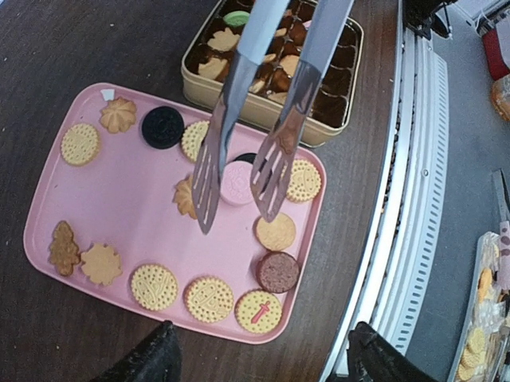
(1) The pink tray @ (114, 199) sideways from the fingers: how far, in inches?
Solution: Roughly 6.2 inches left for the pink tray @ (114, 199).
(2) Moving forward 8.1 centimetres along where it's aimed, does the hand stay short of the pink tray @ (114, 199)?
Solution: Yes
